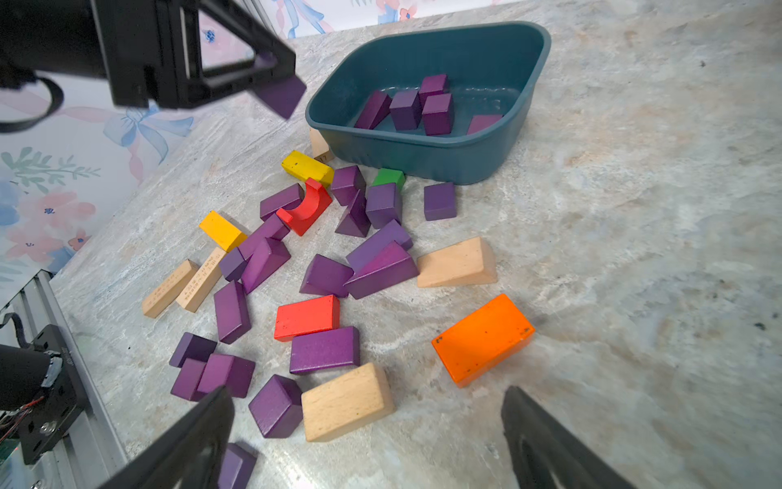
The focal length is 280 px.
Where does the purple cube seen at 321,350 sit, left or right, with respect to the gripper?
Left.
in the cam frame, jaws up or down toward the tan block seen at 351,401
Down.
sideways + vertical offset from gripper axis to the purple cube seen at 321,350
Left by 5.0 cm, down by 11.0 cm.
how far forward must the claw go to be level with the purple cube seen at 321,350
Roughly 12.6 cm.
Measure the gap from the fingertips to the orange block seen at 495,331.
Roughly 14.0 cm.
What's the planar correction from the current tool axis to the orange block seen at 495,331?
Right by 8.9 cm, down by 5.7 cm.
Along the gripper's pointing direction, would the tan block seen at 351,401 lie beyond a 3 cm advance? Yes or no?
Yes.
